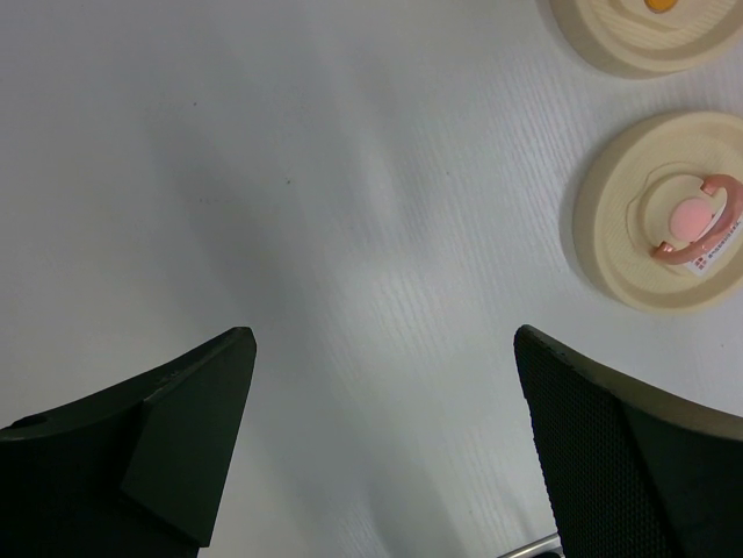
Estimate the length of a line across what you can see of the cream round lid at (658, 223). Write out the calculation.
Physical span: about 11.0 cm
Edges: (658, 116), (658, 312)
Span in pixels = 312 - 116 = 196 px
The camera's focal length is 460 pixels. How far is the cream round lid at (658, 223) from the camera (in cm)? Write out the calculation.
Distance = focal length * physical span / span in pixels = 460 * 11.0 / 196 = 25.8 cm
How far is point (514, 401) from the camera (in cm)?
29.1
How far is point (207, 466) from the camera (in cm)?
11.2
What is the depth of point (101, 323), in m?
0.249
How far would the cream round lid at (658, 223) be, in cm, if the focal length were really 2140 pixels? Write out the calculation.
Distance = focal length * physical span / span in pixels = 2140 * 11.0 / 196 = 120.1 cm
